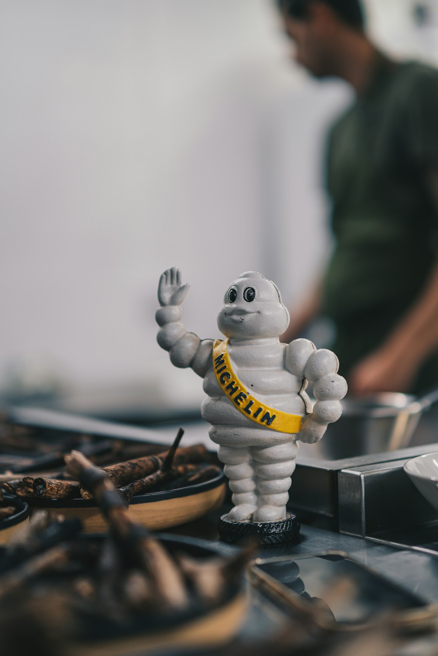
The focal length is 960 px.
Measured end to end, the michelin man figurine at pixel (x=254, y=395) is approximately 21 cm.
The wooden bowl at pixel (x=146, y=507) and the michelin man figurine at pixel (x=254, y=395) sit about 13 cm from each other.
